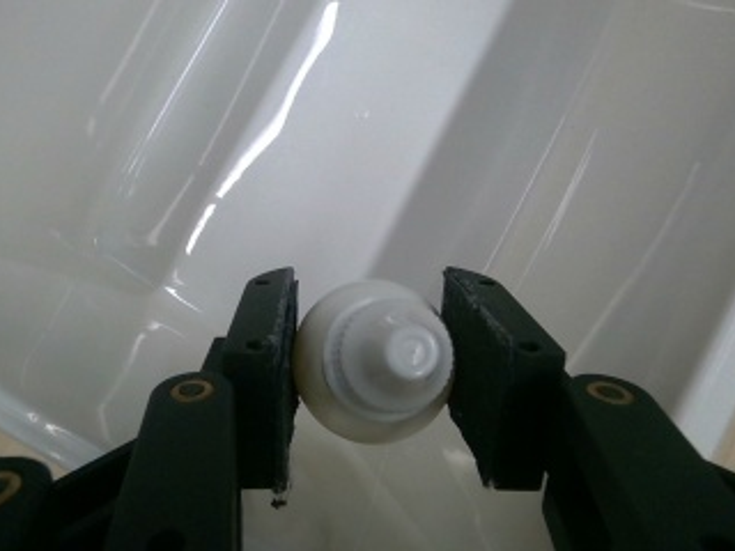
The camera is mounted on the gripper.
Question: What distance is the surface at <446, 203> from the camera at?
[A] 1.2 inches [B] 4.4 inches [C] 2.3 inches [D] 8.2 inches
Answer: D

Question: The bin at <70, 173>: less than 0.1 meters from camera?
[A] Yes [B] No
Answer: B

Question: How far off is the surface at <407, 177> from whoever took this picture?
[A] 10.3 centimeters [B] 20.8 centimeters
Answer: B

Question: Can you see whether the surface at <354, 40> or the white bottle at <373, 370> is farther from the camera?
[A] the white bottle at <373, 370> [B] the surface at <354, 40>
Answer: B

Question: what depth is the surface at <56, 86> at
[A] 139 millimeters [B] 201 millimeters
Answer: B

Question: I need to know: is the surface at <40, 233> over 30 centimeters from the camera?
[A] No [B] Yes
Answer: A

